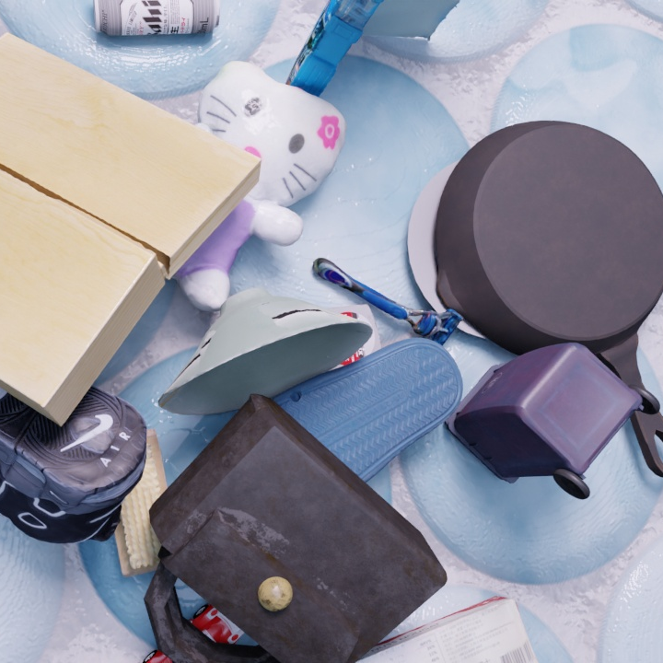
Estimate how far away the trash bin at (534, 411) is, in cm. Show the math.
Edges: (468, 393), (589, 494)
Physical size parallel to the image plane: about 13.1 cm
Size in the image = sqrt((589 - 468)^2 + (494 - 393)^2) = 158 px
Focal length: about 840 px
Depth = focal length * physical size / size in the image = 840 * 13.1 / 158 = 69.6 cm
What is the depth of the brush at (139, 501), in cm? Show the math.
Edges: (150, 428), (133, 576)
Physical size parallel to the image plane: about 12.2 cm
Size in the image = sqrt((150 - 133)^2 + (576 - 428)^2) = 149 px
Depth = focal length * physical size / size in the image = 840 * 12.2 / 149 = 68.8 cm
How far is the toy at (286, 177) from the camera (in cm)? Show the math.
Edges: (301, 88), (197, 307)
Physical size parallel to the image plane: about 20.5 cm
Size in the image = sqrt((301 - 197)^2 + (307 - 88)^2) = 242 px
Depth = focal length * physical size / size in the image = 840 * 20.5 / 242 = 71.2 cm
